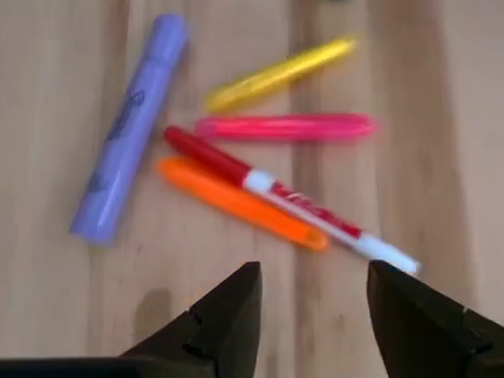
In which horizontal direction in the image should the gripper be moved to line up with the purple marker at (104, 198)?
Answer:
Left
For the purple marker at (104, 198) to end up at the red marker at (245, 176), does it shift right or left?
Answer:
Right
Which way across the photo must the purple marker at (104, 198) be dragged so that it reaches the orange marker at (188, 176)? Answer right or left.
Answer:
Right
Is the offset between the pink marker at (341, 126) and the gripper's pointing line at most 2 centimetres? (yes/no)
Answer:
No
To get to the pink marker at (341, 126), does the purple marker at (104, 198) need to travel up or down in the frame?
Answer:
Up
